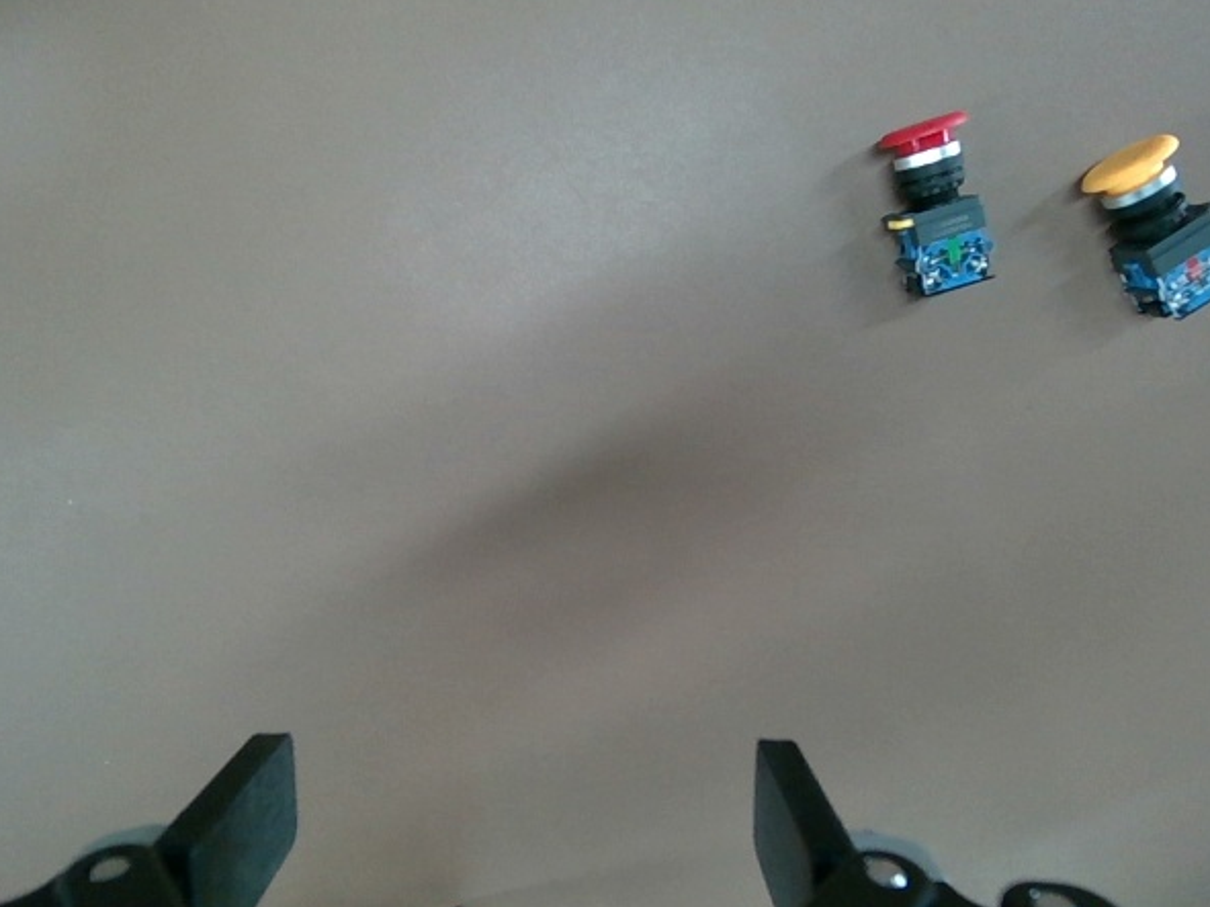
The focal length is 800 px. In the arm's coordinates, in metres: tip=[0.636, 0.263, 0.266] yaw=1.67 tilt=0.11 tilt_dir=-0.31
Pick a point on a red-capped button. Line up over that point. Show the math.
Red-capped button: at (934, 199)
Spot straight below the gripper: (580, 474)
Error right in the picture ≈ 0.169 m
Error up in the picture ≈ 0.138 m
Picture right, in the arm's axes = (cos(yaw), sin(yaw)) = (cos(1.67), sin(1.67)) = (-0.099, 0.995)
Picture up, in the arm's axes = (-sin(yaw), cos(yaw)) = (-0.995, -0.099)
Move = error right × picture right + error up × picture up = 0.169 × (-0.099, 0.995) + 0.138 × (-0.995, -0.099) = (-0.154, 0.154) m
Goal = tip + move = (0.636, 0.263) + (-0.154, 0.154) = (0.482, 0.417) m
Distance to move = √((-0.154)² + 0.154²) = 0.218 m
Lined up before moving (within 0.02 m)? 0.218 ≥ 0.02, so no
